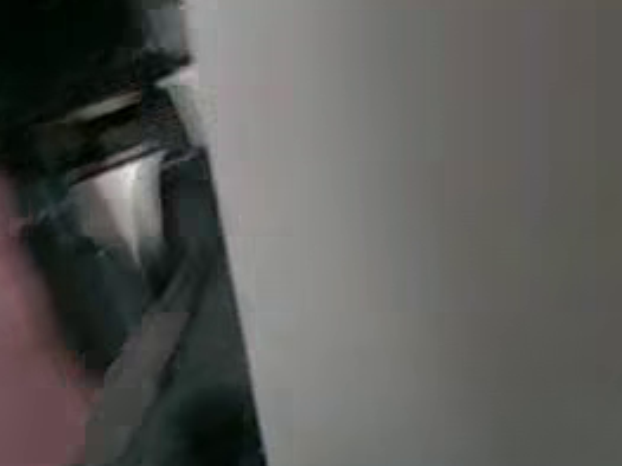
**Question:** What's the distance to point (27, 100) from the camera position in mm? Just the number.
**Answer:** 158

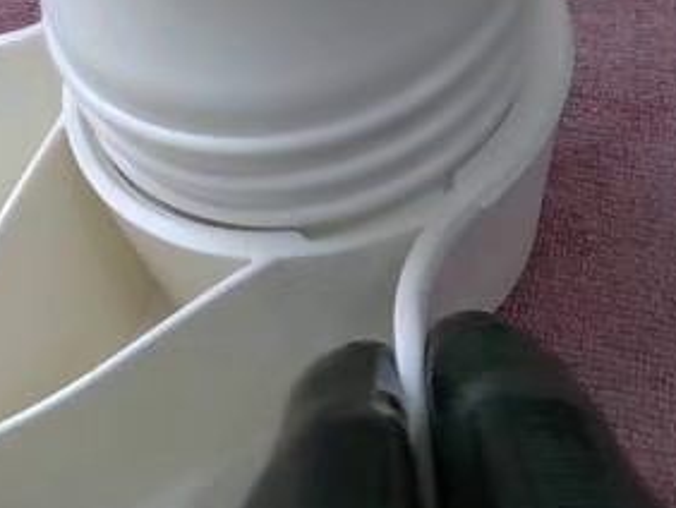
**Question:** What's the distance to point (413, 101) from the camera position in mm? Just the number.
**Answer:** 101

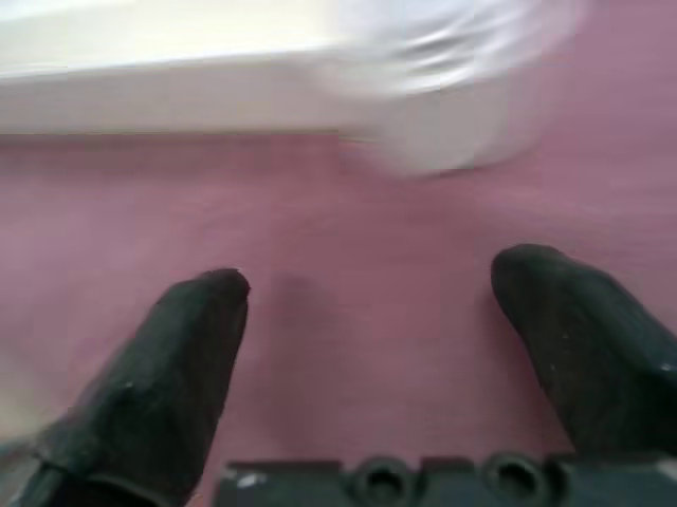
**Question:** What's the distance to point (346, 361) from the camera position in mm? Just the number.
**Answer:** 111

